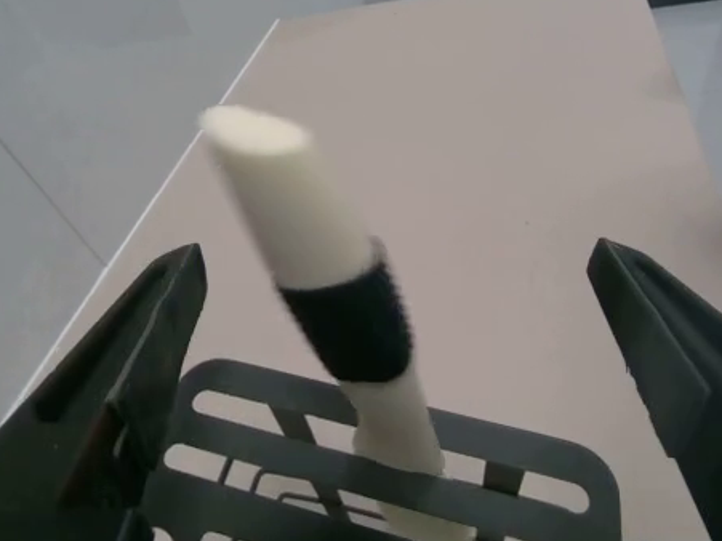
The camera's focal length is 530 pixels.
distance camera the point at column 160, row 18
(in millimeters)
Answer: 622 millimeters
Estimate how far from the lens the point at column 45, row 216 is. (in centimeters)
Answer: 47.4 centimeters
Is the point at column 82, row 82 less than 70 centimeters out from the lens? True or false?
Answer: True
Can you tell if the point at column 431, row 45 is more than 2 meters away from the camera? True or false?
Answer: False
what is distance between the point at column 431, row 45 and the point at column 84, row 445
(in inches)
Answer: 31.1 inches
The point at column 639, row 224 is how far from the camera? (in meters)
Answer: 0.446 meters
